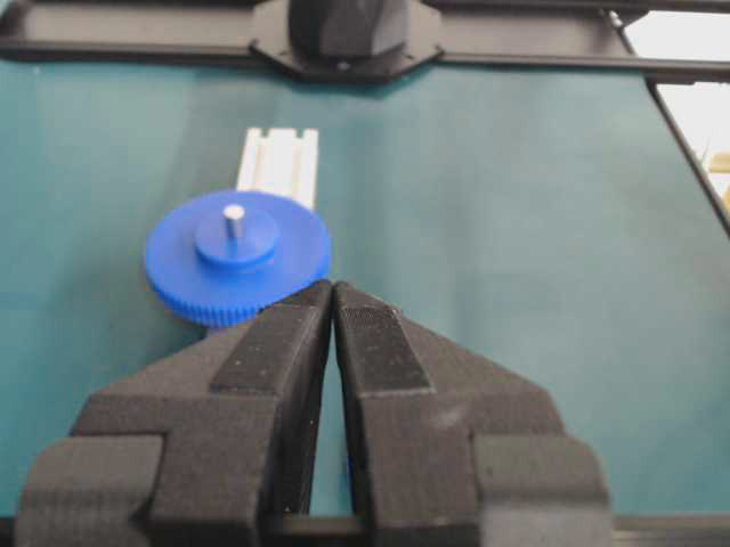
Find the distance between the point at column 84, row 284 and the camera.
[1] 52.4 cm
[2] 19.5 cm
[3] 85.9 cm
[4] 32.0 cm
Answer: [1]
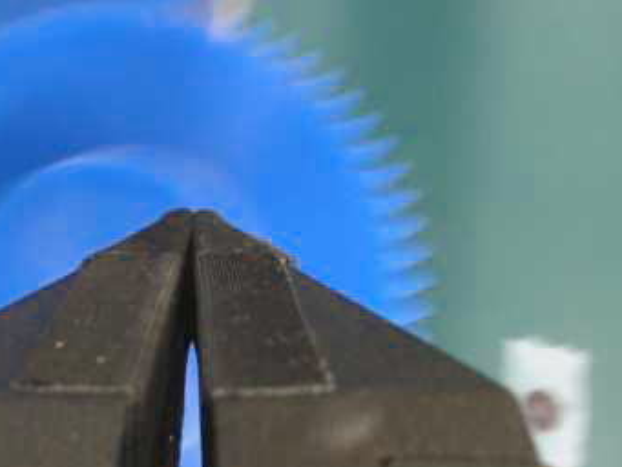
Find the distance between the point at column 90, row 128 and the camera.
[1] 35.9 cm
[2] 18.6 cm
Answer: [2]
